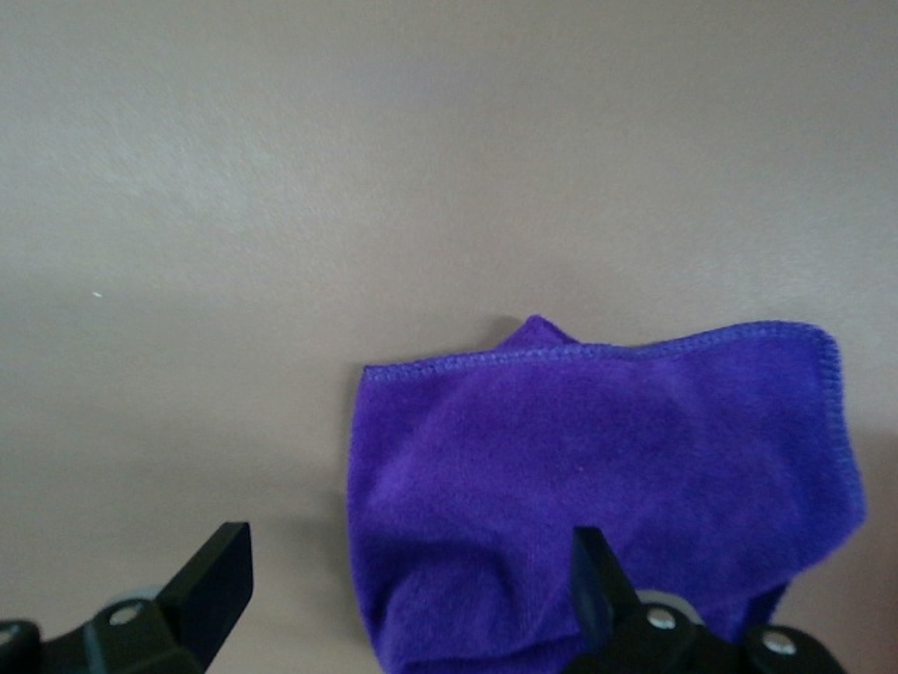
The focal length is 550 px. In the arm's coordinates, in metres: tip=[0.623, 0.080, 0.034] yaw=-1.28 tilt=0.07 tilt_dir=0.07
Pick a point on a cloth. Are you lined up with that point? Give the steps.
Cloth: pixel (699, 445)
Going straight down, the gripper lands at: (419, 510)
Offset right in the picture ≈ 0.098 m
Offset up in the picture ≈ 0.021 m
Picture right, in the arm's axes = (cos(yaw), sin(yaw)) = (cos(-1.28), sin(-1.28)) = (0.287, -0.958)
Picture up, in the arm's axes = (-sin(yaw), cos(yaw)) = (0.958, 0.287)
Move = offset right × picture right + offset up × picture up = 0.098 × (0.287, -0.958) + 0.021 × (0.958, 0.287) = (0.048, -0.088) m
Goal = tip + move = (0.623, 0.080) + (0.048, -0.088) = (0.671, -0.008) m
Distance to move = √(0.048² + (-0.088)²) = 0.100 m
Lined up (within 0.02 m)? 0.100 ≥ 0.02, so no
